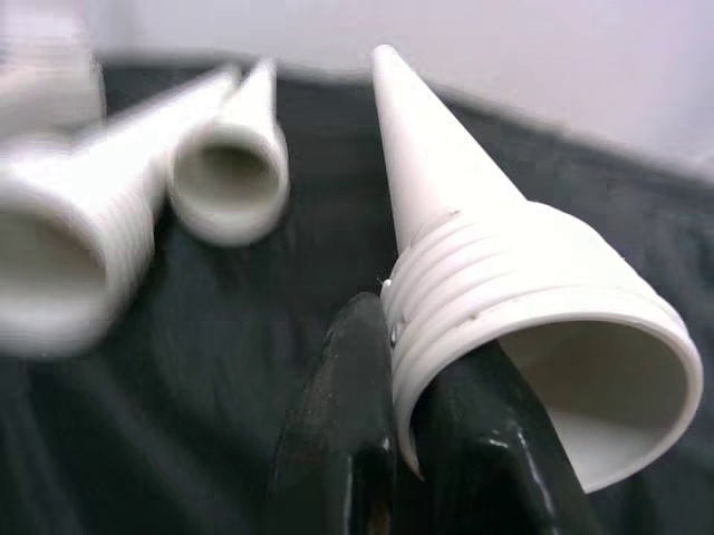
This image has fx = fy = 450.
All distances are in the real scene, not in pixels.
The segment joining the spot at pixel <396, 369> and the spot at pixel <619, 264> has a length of 3.8 centimetres.
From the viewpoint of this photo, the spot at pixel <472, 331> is 6.1 centimetres away.
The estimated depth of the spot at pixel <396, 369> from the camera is 6.9 centimetres.
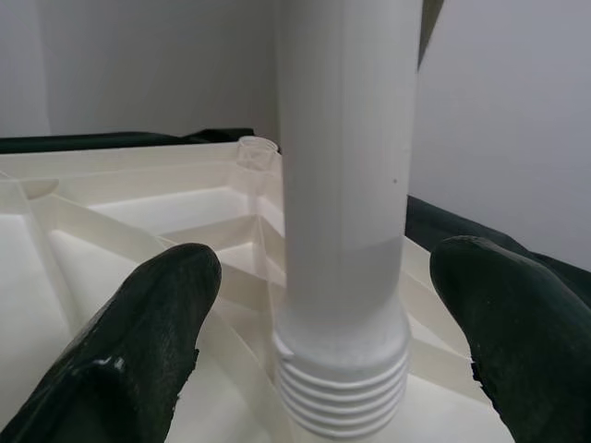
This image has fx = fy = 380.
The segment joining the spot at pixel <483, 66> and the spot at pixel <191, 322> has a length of 47.9 centimetres.
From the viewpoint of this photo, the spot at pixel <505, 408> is 7.1 centimetres away.
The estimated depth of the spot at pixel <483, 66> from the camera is 43.9 centimetres.
